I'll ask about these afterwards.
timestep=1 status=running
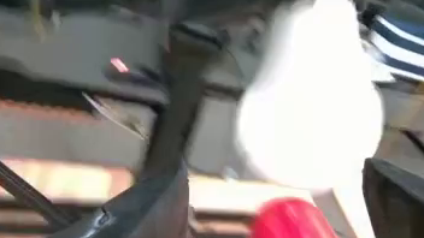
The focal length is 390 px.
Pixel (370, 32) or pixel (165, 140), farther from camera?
Pixel (370, 32)
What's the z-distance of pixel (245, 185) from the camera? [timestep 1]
~95.3cm
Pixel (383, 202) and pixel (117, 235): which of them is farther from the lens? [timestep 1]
Pixel (383, 202)
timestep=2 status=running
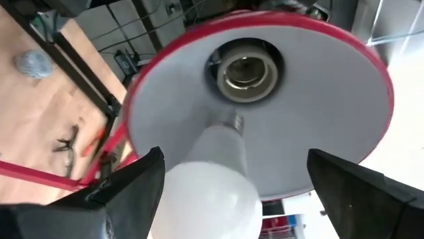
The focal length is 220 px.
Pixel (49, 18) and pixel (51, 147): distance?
~32.9cm
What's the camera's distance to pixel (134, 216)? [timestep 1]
~7.2cm
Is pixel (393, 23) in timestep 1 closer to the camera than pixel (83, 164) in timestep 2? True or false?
False
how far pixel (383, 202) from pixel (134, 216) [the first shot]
~5.7cm
